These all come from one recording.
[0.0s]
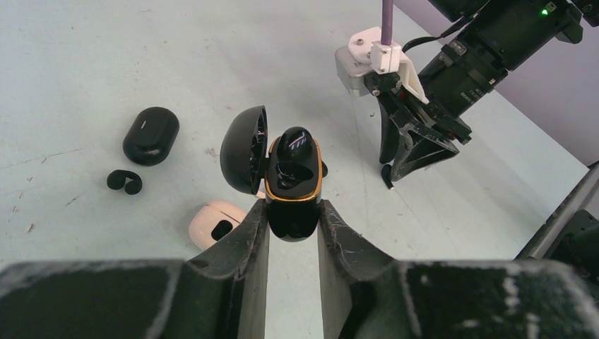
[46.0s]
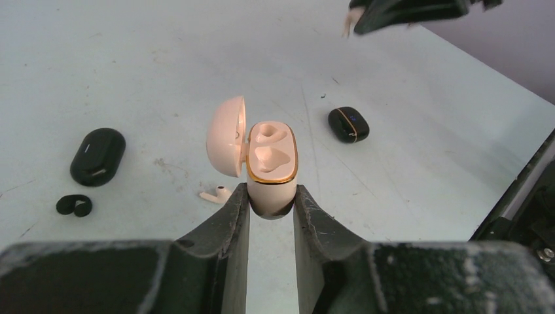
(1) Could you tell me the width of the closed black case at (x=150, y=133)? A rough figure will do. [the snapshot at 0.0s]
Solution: 4 cm.
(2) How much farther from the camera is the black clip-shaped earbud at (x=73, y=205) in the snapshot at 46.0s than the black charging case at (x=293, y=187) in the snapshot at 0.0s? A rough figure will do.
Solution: 13 cm.
